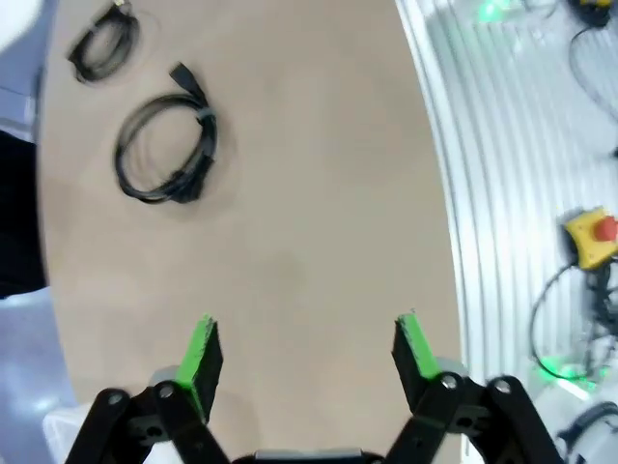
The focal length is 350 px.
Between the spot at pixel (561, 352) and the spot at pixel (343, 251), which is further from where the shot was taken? the spot at pixel (561, 352)
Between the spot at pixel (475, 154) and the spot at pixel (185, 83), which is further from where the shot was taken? the spot at pixel (475, 154)
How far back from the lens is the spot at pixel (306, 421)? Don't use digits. forty centimetres
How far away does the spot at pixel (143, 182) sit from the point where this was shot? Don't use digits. forty-three centimetres
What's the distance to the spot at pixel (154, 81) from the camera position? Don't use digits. forty-two centimetres
